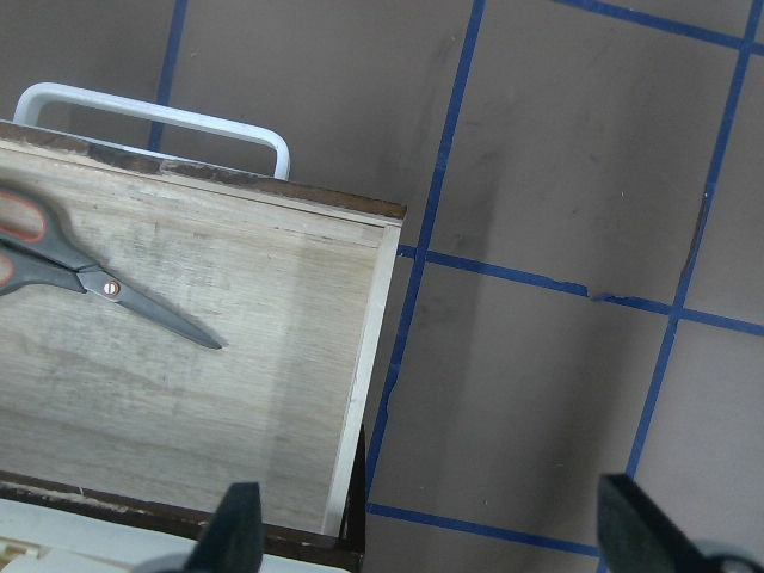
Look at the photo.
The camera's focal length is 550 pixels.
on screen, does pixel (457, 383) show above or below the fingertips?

above

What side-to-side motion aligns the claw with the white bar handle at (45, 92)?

left by 21.8 cm

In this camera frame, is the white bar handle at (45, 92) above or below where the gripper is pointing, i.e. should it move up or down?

up

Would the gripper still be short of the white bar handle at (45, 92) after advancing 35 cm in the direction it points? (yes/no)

no

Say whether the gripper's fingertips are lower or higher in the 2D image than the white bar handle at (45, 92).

lower

